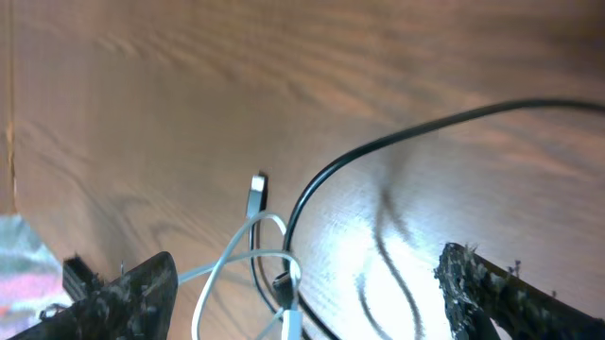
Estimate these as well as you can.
Figure out the depth difference between the surface at (179, 37) and the closer surface at (497, 202)
Answer:
0.154 m
Camera distance of the surface at (463, 25)?
Answer:
0.184 m
Find which of the surface at (423, 90) and the surface at (550, 128) lies farther from the camera.
Answer:
the surface at (423, 90)
The surface at (419, 306) from the surface at (550, 128), distance?
Answer:
0.140 m
